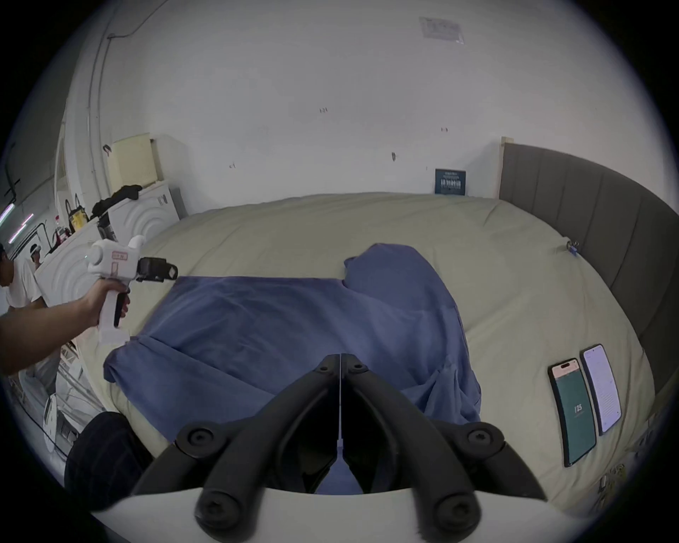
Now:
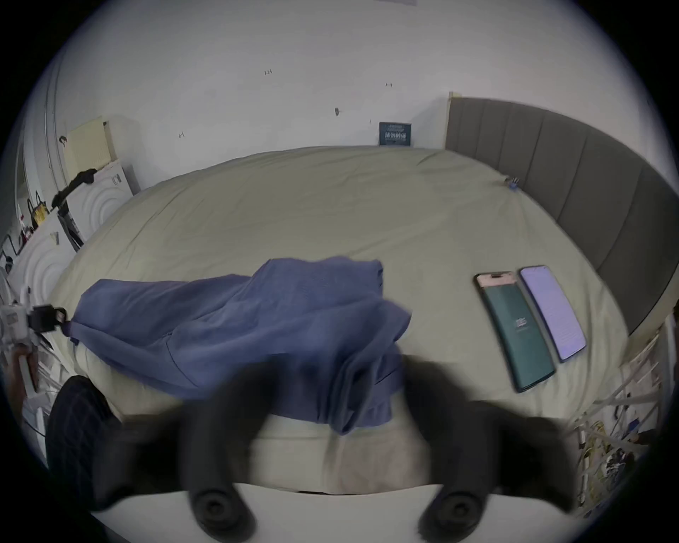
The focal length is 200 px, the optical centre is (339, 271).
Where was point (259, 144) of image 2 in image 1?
[314, 185]
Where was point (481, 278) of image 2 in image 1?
[554, 369]
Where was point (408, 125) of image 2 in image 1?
[463, 172]
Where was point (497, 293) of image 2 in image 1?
[564, 382]
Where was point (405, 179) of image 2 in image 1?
[479, 247]
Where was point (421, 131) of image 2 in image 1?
[474, 178]
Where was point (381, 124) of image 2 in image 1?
[437, 171]
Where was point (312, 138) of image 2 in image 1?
[368, 182]
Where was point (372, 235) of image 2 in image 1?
[465, 326]
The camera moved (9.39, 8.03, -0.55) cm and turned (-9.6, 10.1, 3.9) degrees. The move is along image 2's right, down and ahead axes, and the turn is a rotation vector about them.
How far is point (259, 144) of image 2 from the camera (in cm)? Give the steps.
In image 1: (314, 185)
Lens distortion: too large to triangulate
Depth by eye: about 92.8 cm
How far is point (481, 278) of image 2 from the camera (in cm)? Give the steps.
In image 1: (554, 369)
Lens distortion: too large to triangulate
Depth by eye: about 23.1 cm
